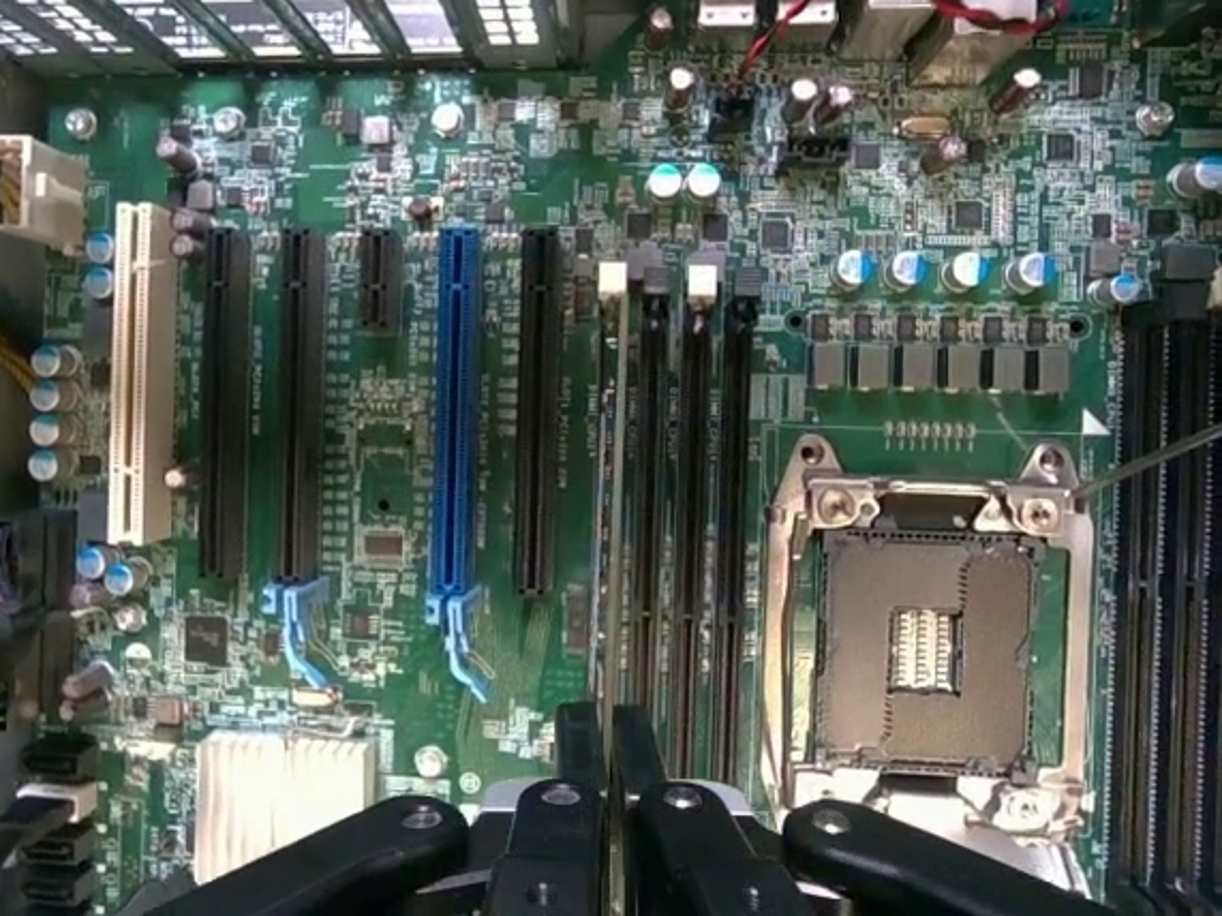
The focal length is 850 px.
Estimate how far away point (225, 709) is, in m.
0.22
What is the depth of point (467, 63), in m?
0.21
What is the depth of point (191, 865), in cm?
22.5
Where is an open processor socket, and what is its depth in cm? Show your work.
Location: (923, 649)
Opposite edges: (762, 637), (1089, 649)
Apparent size = √((1089 - 762)² + (649 - 637)²) = 327 px
Actual size ≈ 7.8 cm
Depth = focal length × actual size / apparent size = 850 × 7.8 / 327 = 20.3 cm
